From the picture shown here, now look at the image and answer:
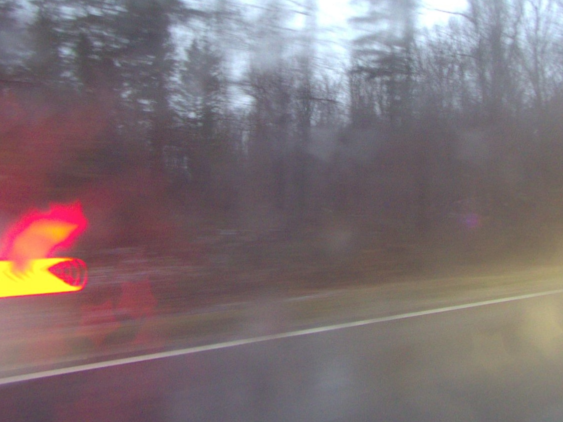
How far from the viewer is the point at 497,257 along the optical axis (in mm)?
16325

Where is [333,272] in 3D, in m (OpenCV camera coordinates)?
(1.32, 1.49, 12.57)

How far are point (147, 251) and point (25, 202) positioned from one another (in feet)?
2.11

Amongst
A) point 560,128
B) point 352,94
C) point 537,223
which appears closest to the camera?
point 537,223

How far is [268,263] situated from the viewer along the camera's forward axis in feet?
39.5

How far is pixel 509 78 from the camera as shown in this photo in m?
26.0

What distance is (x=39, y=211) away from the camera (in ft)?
7.96

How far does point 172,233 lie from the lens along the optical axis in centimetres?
279

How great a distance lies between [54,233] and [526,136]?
2253 cm

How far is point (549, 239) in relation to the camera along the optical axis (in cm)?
1671

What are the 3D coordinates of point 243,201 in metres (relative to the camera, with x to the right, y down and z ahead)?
(-1.04, -0.24, 13.47)

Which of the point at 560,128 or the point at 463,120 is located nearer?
the point at 463,120

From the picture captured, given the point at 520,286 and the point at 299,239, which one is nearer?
the point at 520,286

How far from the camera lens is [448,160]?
15.6m

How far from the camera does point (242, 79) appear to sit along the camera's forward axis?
664 inches

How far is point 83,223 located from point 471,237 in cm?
1444

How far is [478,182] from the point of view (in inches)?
743

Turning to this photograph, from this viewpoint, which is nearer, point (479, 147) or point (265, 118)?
point (265, 118)

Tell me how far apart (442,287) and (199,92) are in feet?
41.6

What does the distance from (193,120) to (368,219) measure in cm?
864

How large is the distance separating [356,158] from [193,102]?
975 cm

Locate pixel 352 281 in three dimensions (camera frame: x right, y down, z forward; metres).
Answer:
(1.77, 1.68, 12.33)

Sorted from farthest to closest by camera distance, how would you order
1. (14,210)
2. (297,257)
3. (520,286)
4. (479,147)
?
(479,147) > (297,257) > (520,286) > (14,210)
